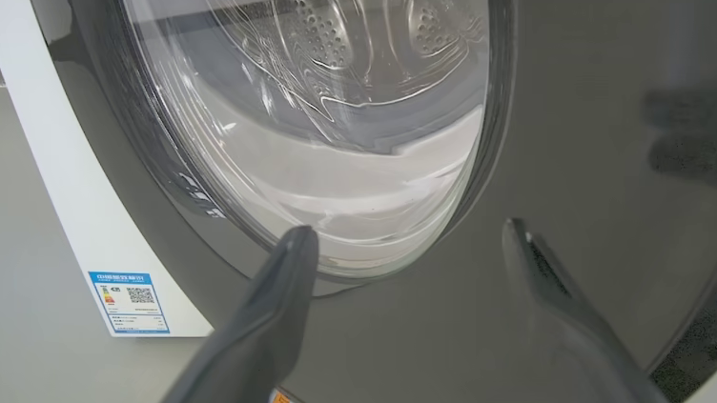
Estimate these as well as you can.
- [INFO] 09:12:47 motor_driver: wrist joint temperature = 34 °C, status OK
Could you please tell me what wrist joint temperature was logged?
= The logged wrist joint temperature was 34 °C.
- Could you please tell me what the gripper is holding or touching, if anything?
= The gripper's fingers are apart and do not appear to be holding anything.
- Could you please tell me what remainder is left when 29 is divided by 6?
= The remainder is 5, because 6 times 4 is 24 and 29 minus 24 is 5.
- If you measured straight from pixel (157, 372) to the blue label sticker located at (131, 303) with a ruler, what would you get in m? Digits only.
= 0.090
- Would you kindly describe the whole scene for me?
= The photo is a tilted close-up of the front of a washing machine, with its metal drum visible through the clear glass. A blue and white label with a QR code is stuck to the white part of the machine on the left. Two dark gripper fingers reach in from the bottom of the view.
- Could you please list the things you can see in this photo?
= I can see a front-loading washing machine with a round glass door, a blue and white label with a QR code, and two dark gripper fingers.
